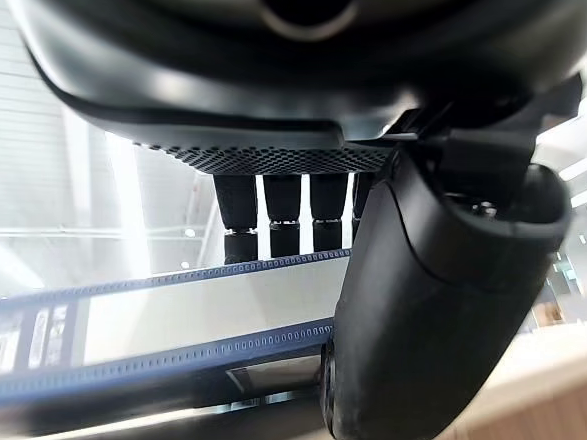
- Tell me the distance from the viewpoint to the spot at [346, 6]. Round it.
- 5 centimetres
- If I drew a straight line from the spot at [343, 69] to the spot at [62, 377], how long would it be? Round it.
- 12 centimetres
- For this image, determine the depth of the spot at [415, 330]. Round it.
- 6 centimetres
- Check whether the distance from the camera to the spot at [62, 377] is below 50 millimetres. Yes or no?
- no
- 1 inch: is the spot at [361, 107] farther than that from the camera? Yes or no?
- yes
